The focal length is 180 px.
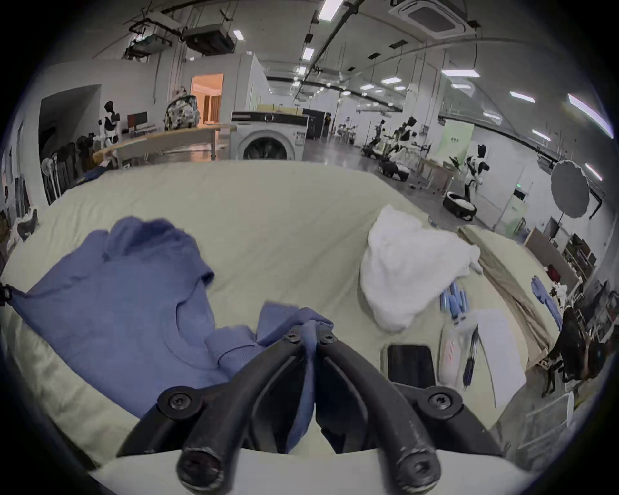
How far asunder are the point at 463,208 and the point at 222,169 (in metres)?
3.791

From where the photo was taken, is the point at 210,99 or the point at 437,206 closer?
the point at 437,206

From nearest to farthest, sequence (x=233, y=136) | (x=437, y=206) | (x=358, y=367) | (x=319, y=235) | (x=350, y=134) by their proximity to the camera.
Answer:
(x=358, y=367), (x=319, y=235), (x=233, y=136), (x=437, y=206), (x=350, y=134)

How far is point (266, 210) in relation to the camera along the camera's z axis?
1.435ft

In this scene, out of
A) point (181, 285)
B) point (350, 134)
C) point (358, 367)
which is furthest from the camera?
point (350, 134)

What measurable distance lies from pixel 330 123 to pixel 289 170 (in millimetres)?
7209

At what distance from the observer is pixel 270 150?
4.316 feet

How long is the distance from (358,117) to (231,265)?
7979 millimetres

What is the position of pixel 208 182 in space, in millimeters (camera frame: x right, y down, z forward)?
(-343, -221, 538)

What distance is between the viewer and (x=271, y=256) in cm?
31.9

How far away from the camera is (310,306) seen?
0.251 m

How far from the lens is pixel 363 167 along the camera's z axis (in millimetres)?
4344

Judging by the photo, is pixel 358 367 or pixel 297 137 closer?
pixel 358 367

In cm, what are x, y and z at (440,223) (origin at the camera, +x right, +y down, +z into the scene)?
(193.6, -34.9, 223.9)

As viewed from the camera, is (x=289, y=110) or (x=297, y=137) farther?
(x=289, y=110)

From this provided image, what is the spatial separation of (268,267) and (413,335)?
25.6cm

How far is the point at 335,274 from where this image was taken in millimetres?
307

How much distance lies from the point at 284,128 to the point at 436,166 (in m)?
3.952

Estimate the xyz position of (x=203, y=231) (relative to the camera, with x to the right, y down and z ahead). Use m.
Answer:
(-0.220, -0.033, 0.341)

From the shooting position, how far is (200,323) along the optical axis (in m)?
0.196

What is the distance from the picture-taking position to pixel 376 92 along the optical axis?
5.156m

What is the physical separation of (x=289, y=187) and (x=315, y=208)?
0.516 feet

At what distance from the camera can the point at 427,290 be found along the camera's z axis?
278 mm
